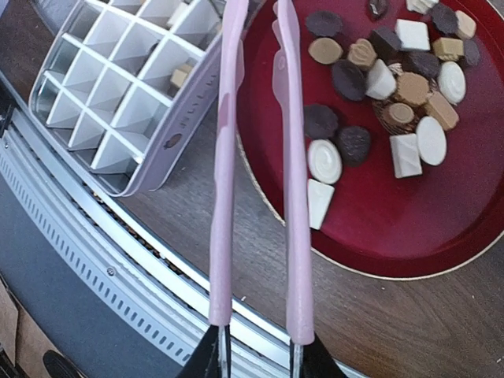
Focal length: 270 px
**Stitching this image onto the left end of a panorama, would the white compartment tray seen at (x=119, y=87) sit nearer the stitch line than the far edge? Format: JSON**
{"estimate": "no"}

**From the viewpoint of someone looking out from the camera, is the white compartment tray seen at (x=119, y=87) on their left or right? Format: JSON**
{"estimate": "left"}

